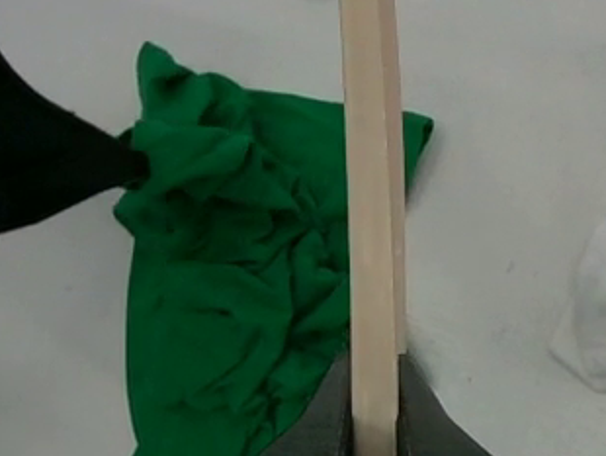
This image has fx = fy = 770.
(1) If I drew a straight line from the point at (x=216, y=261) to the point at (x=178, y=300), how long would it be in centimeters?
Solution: 3.1
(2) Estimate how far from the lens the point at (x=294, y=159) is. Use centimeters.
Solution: 50.4
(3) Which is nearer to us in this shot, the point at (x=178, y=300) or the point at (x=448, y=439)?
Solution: point at (x=448, y=439)
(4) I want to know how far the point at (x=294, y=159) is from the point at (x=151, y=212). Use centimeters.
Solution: 9.6
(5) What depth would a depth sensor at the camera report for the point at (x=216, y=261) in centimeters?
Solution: 44.1
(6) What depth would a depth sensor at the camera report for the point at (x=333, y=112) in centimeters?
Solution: 51.3
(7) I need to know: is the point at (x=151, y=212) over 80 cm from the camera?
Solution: No
